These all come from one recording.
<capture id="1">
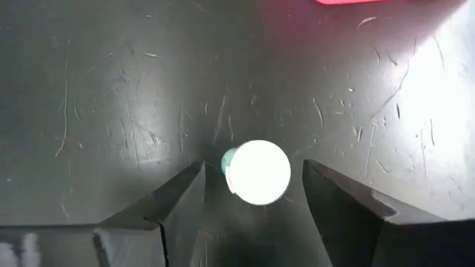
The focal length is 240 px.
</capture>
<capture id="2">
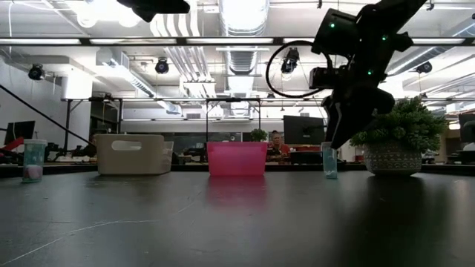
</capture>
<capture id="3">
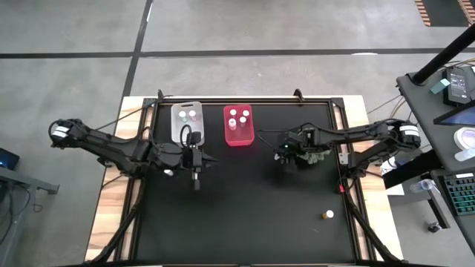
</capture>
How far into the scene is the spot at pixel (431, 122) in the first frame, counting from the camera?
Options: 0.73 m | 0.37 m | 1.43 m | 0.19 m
0.19 m
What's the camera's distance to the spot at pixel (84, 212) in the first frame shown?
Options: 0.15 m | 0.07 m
0.15 m
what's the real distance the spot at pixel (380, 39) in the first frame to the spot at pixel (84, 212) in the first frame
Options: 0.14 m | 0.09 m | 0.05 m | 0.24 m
0.24 m
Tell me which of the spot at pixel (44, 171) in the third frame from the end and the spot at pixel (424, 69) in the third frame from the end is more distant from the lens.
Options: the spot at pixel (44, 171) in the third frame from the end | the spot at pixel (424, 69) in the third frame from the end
the spot at pixel (424, 69) in the third frame from the end
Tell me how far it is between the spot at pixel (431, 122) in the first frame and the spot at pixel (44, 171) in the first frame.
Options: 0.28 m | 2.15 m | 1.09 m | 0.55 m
0.28 m
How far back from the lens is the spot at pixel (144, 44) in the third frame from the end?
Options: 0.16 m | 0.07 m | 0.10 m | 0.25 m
0.16 m
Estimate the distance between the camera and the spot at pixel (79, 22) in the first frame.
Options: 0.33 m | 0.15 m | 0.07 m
0.15 m
